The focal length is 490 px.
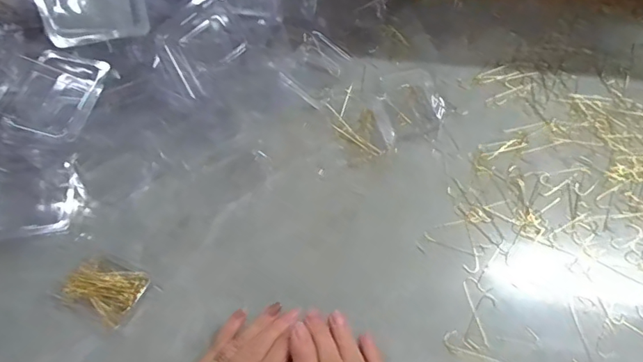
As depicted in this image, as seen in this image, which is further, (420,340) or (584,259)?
(584,259)

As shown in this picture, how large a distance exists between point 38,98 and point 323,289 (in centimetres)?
34.3

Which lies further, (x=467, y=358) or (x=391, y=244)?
(x=391, y=244)

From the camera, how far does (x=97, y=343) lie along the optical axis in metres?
0.425

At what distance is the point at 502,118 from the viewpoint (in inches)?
21.96

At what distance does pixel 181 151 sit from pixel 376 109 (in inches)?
8.74

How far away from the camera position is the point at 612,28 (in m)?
0.640

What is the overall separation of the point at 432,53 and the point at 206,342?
0.427 meters

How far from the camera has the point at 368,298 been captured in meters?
0.443

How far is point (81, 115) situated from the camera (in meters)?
0.483

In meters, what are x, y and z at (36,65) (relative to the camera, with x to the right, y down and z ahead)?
(-0.273, -0.111, 0.471)

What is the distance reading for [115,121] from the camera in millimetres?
559

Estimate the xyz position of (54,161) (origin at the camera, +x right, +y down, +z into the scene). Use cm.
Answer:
(-27.5, -2.0, 50.6)

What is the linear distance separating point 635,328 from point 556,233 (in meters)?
0.102

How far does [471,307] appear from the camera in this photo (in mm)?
435

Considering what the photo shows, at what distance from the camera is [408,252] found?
0.469 m

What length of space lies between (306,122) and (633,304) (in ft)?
1.187

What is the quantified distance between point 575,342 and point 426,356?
129 millimetres

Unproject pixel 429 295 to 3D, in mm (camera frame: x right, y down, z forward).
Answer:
(97, 103, 443)

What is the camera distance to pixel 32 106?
0.496m

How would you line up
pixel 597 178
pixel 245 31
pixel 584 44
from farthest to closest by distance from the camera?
1. pixel 584 44
2. pixel 245 31
3. pixel 597 178

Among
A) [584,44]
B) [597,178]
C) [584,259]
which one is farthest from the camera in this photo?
[584,44]

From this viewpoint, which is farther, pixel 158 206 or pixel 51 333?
pixel 158 206
